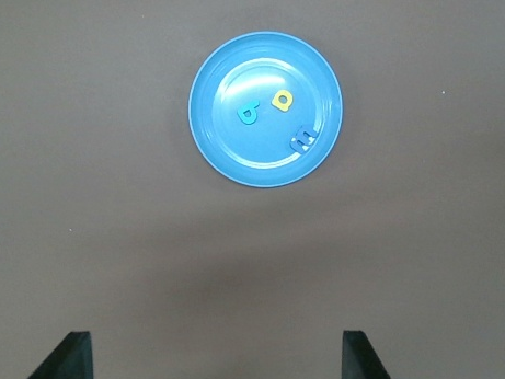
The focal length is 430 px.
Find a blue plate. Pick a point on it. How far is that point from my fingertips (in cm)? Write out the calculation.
Where the fingertips would meet: pixel (218, 340), depth ~ 16.4 cm
Blue plate: pixel (265, 103), depth ~ 55.9 cm
Ahead = object depth - fingertip depth = 55.9 - 16.4 = 39.5 cm
Right of the fingertips ~ 3.7 cm
Down from the fingertips ~ -16.3 cm
Straight-line distance = sqrt(ahead**2 + right**2 + down**2) = sqrt(39.5**2 + 3.7**2 + (-16.3)**2) = 42.9 cm
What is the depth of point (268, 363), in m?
0.617
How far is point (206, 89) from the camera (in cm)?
54.9
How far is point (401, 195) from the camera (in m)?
0.589
